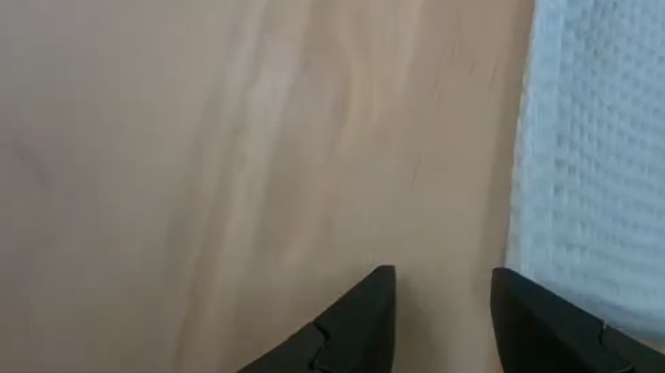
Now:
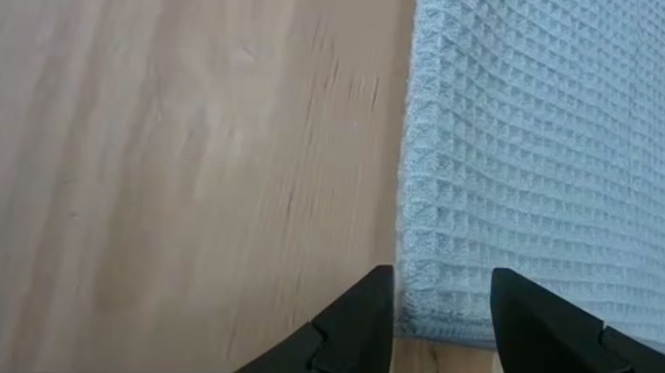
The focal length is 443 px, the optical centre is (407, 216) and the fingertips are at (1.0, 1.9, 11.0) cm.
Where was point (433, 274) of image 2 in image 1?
[549, 250]
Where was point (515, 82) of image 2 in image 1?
[627, 67]
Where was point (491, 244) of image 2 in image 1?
[600, 227]
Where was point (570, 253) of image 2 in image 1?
out of view
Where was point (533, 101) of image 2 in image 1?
[642, 87]
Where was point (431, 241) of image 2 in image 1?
[548, 217]
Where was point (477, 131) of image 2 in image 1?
[589, 113]
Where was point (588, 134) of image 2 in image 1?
out of view
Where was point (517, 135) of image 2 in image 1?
[625, 121]
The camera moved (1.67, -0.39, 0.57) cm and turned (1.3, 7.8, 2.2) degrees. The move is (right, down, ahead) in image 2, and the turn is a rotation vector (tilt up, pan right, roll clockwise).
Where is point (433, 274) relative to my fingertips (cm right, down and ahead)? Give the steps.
Same point in image 1: (549, 250)
Lens distortion: small
Corrected for the turn = (549, 250) rotated by (-1.3, -7.8, -2.2) degrees = (486, 255)
Parallax in x = 486 − 433 = 53 px
Pixels from centre = 486 − 407 = 79 px
Depth = (focal length × move right − pixels from centre × move ahead) / parallax = (443 × 1.67 − 79 × 0.57) / 53 = (739.81 − 45.03) / 53 = 694.78 / 53 = 13.1 cm
Right of the camera = (x − centre x) × depth / focal length = (433 − 407) × 13.1 / 443 = 0.8 cm
Down from the camera = (y − centre y) × depth / focal length = (274 − 216) × 13.1 / 443 = 1.7 cm
From the fingertips = (right, down, depth) − fingertips = (0.8, 1.7, 13.1) − (1.0, 1.9, 11.0) = (-0.2, -0.2, 2.1) cm
If I closed now, would that point be between the fingertips? no
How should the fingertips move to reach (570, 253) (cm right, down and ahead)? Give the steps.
Same point in image 1: out of view, so can't triangulate
Estimated depth ≈ 17.4 cm
Right of the camera = (x − centre x) × depth / focal length = (570 − 407) × 17.4 / 443 = 6.4 cm
Down from the camera = (y − centre y) × depth / focal length = (253 − 216) × 17.4 / 443 = 1.5 cm
From the fingertips = (right, down, depth) − fingertips = (6.4, 1.5, 17.4) − (1.0, 1.9, 11.0) = (5.4, -0.4, 6.4) cm
If I closed now, would that point be between the fingertips? no
